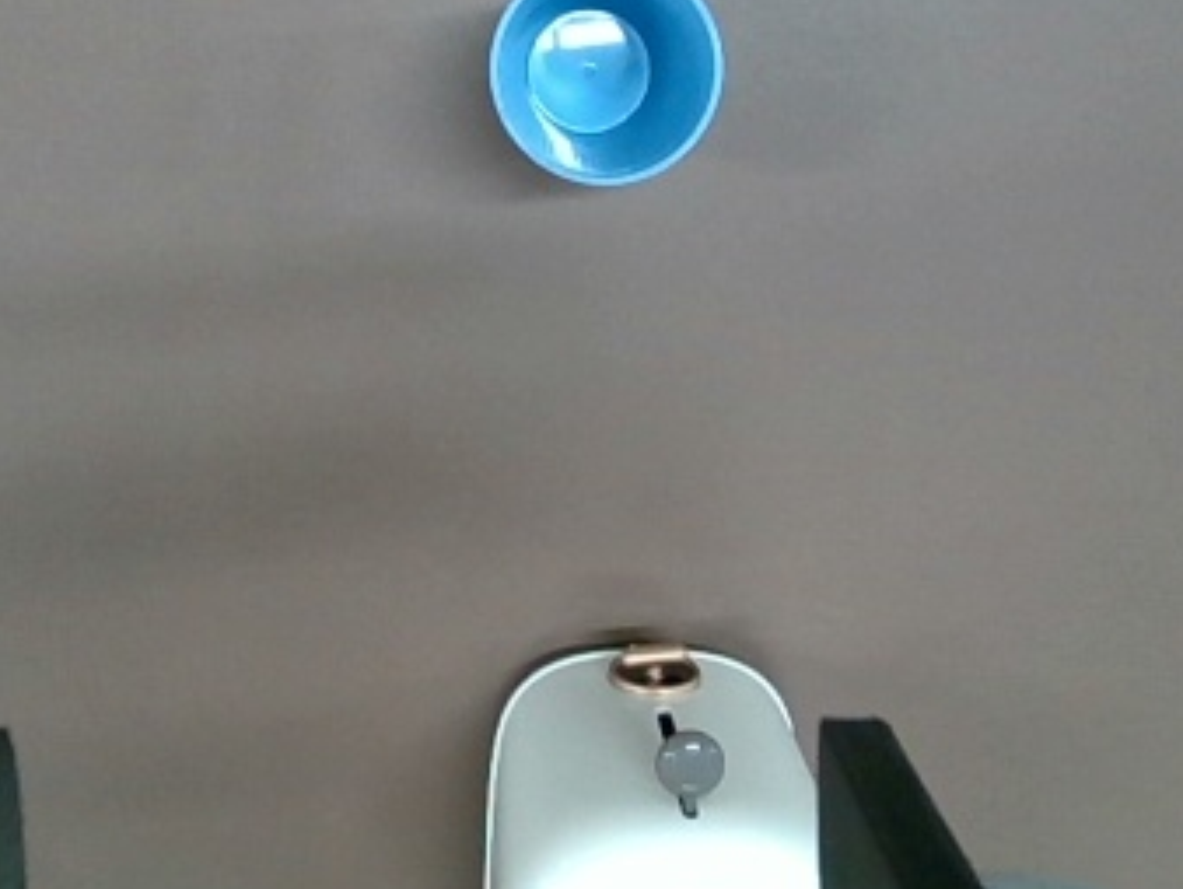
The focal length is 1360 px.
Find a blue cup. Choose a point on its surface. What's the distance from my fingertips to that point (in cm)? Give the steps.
Where the fingertips would meet: at (420, 747), depth ≈ 16.4 cm
Blue cup: at (607, 47), depth ≈ 58.5 cm
Forward = object depth - fingertip depth = 58.5 - 16.4 = 42.1 cm
Right of the fingertips ≈ 5.3 cm
Down from the fingertips ≈ -14.9 cm
Straight-line distance = √(forward² + right² + down²) = √(42.1² + 5.3² + (-14.9)²) = 45.0 cm
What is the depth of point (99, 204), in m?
0.600
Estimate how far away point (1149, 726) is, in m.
0.631
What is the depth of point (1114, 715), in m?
0.630
